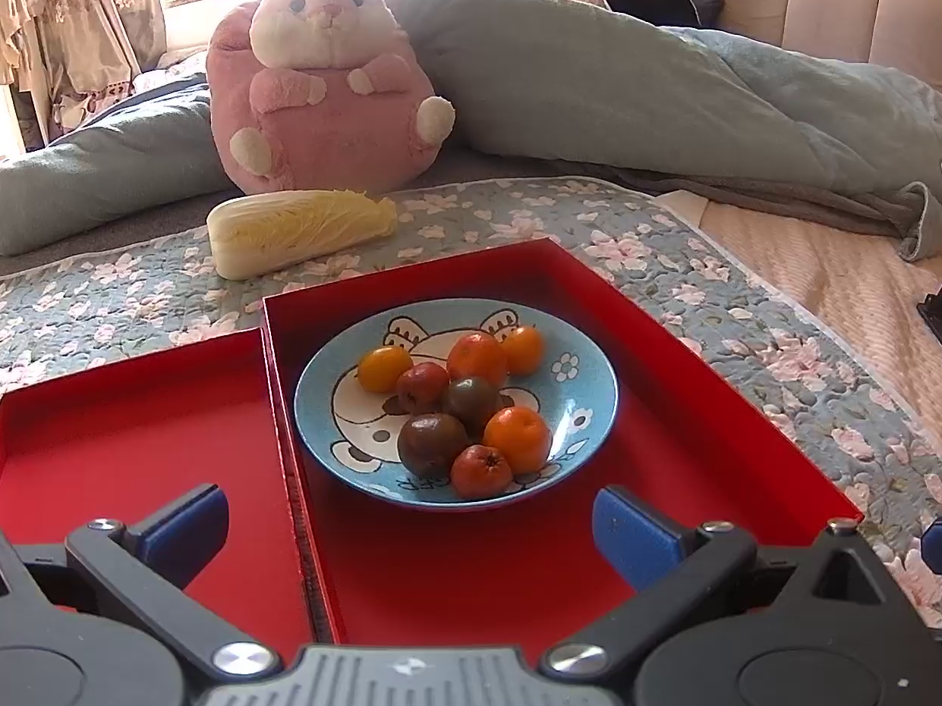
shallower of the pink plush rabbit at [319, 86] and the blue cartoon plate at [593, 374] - the blue cartoon plate
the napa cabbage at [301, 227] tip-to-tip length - 19.8 cm
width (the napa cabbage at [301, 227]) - 7.3 cm
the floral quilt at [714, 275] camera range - 49.1 cm
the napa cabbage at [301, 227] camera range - 55.2 cm
